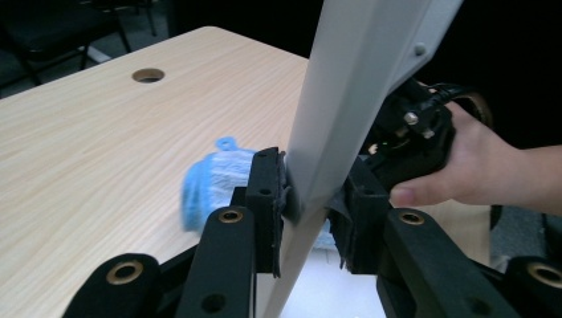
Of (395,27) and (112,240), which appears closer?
(395,27)

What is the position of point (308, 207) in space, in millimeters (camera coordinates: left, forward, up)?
(-8, 86, -14)

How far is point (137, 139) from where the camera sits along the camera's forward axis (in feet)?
1.157

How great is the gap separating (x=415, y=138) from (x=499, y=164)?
7.8 centimetres

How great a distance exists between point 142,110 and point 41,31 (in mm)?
897

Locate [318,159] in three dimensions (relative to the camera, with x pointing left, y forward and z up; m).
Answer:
(-0.010, 0.076, 0.000)

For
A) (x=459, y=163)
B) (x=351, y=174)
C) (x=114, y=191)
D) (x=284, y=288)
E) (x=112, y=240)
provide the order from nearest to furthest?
1. (x=351, y=174)
2. (x=284, y=288)
3. (x=459, y=163)
4. (x=112, y=240)
5. (x=114, y=191)

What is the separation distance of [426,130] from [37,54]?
118.0 centimetres

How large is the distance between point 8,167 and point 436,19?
1.333 ft

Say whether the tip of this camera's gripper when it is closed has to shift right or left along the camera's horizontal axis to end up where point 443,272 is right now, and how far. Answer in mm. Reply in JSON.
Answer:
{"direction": "right", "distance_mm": 21}

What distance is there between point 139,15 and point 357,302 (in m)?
2.600

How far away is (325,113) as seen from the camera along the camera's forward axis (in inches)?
2.84

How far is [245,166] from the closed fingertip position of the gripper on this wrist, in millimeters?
111

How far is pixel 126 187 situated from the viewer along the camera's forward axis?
0.299 meters

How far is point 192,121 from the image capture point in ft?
1.281

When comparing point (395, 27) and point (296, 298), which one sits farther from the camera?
point (296, 298)

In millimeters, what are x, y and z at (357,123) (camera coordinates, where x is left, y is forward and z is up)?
(-18, 69, 9)

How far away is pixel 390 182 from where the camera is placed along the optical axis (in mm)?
196

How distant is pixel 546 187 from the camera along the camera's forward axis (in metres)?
0.223

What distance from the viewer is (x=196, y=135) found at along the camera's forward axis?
14.59 inches

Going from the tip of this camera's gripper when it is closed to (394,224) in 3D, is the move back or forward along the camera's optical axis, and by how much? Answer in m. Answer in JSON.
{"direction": "back", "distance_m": 0.045}

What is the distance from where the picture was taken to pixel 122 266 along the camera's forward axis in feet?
0.198

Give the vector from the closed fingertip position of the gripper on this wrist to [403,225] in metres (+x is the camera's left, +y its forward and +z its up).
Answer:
(-0.020, -0.045, -0.008)

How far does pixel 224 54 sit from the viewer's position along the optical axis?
0.545 metres

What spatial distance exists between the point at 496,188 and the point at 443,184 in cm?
5.3

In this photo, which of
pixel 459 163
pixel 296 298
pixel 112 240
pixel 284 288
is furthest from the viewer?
pixel 112 240

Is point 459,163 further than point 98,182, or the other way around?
point 98,182
